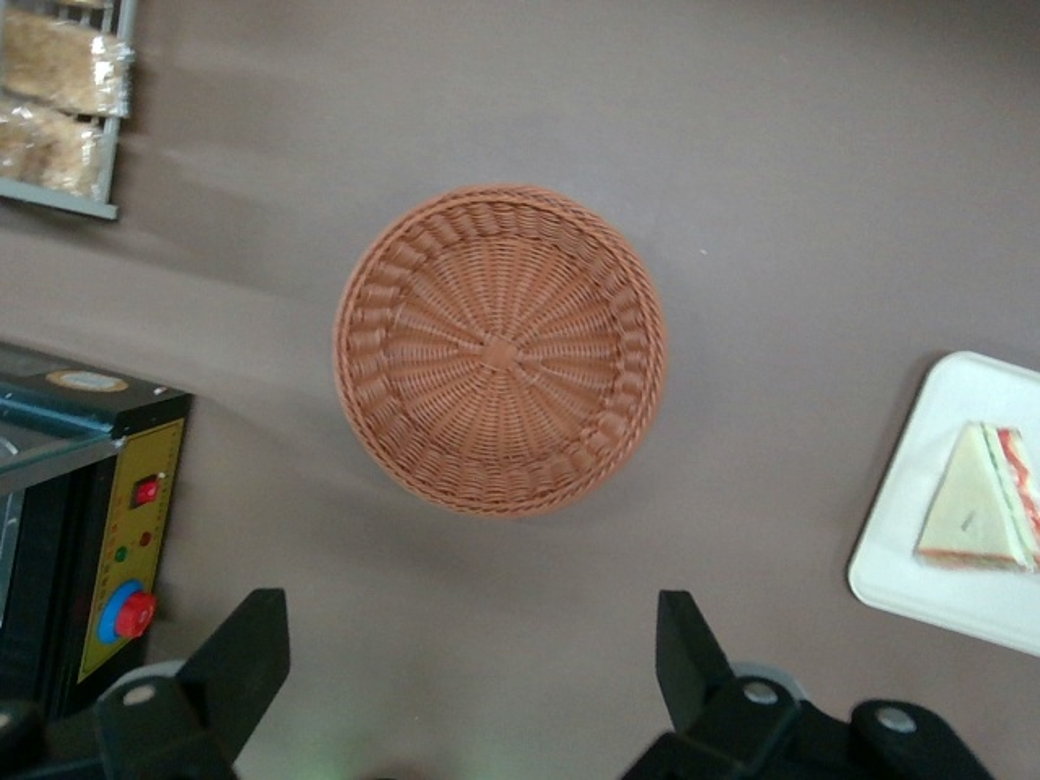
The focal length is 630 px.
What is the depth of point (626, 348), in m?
0.581
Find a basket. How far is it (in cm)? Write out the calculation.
Pixel: (499, 333)
Opposite edges: (333, 351), (663, 351)
Size in pixels = 663 - 333 = 330 px
Physical size: about 28.9 cm
Distance from the camera = focal length * physical size / size in pixels = 630 * 28.9 / 330 = 55.2 cm
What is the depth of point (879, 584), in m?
0.631
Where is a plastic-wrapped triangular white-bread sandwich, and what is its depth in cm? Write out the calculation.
Pixel: (983, 515)
Opposite edges: (977, 566), (985, 425)
Size in pixels = sqrt((985 - 977)^2 + (566 - 425)^2) = 141 px
Physical size: about 13.5 cm
Distance from the camera = focal length * physical size / size in pixels = 630 * 13.5 / 141 = 60.3 cm
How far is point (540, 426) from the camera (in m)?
0.606
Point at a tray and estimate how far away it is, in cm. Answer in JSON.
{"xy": [987, 605], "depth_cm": 63.4}
